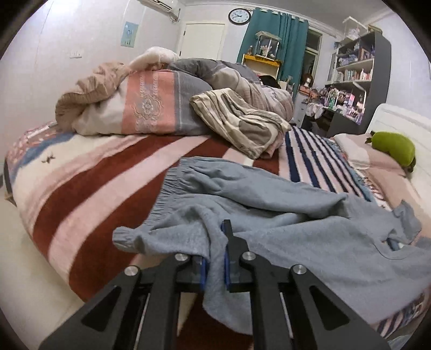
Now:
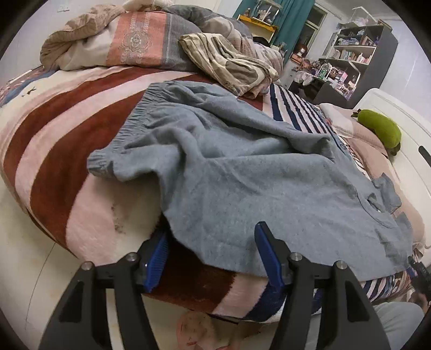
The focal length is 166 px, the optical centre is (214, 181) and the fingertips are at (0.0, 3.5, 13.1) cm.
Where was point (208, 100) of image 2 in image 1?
[225, 188]
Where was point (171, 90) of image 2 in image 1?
[188, 179]
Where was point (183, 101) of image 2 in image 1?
[201, 190]
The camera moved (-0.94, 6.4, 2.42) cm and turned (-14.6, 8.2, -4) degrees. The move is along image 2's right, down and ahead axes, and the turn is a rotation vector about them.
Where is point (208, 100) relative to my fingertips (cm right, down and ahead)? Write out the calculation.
Match in image 1: (225, 188)
Lens distortion: too large to triangulate
Estimated depth ≈ 22.1 cm
Right of the camera ≈ -0.8 cm
Down from the camera ≈ -11.9 cm
Offset = (right, down, depth) - fingertips = (-0.8, -11.9, 22.1) - (0.0, 3.5, 13.1) = (-0.8, -15.4, 9.0) cm
Between the fingers? no
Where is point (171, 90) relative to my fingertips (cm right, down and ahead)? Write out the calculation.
Match in image 1: (188, 179)
Lens distortion: too large to triangulate
Estimated depth ≈ 20.6 cm
Right of the camera ≈ -6.1 cm
Down from the camera ≈ -13.1 cm
Offset = (right, down, depth) - fingertips = (-6.1, -13.1, 20.6) - (0.0, 3.5, 13.1) = (-6.1, -16.6, 7.5) cm
Between the fingers? no
